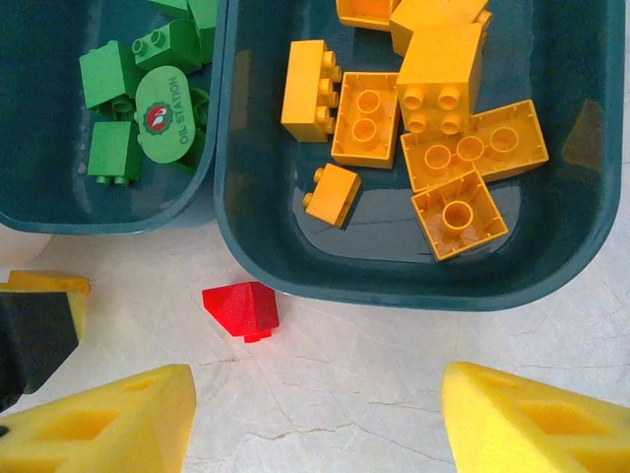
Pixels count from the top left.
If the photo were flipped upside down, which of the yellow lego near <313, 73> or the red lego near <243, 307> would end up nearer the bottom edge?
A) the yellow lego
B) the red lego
A)
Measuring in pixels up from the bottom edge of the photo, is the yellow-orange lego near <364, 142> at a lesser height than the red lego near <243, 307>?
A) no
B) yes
A)
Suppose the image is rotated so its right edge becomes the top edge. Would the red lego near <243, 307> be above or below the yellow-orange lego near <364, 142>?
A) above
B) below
B)
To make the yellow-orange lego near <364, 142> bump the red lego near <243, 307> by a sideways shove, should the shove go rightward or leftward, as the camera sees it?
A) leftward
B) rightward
A)
